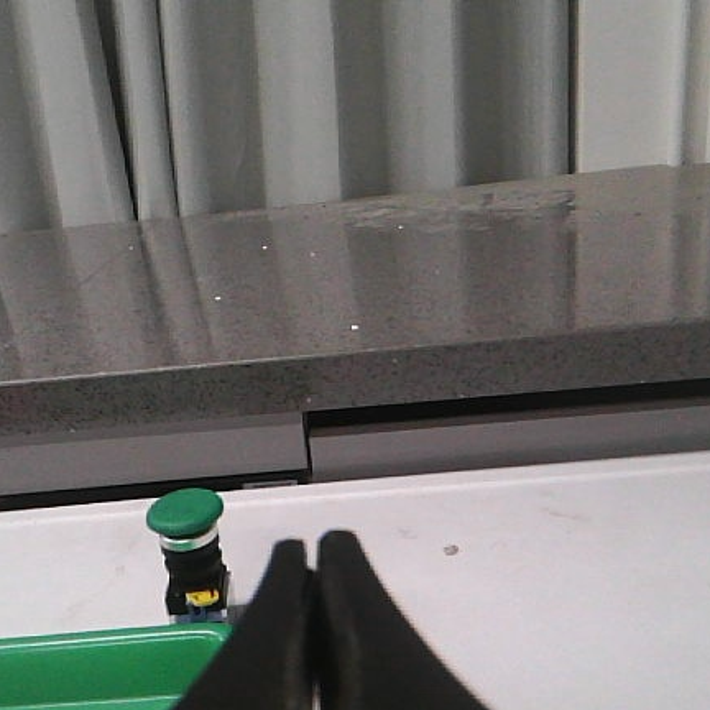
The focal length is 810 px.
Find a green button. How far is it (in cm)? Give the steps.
Pixel: (186, 513)
Opposite edges: (148, 513), (221, 513)
Size in pixels = 221 - 148 = 73 px
True size ≈ 3.6 cm
Distance from the camera = focal length * true size / size in pixels = 810 * 3.6 / 73 = 39.9 cm
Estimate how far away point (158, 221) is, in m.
1.115
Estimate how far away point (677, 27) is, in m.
0.994
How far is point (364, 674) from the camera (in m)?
0.077
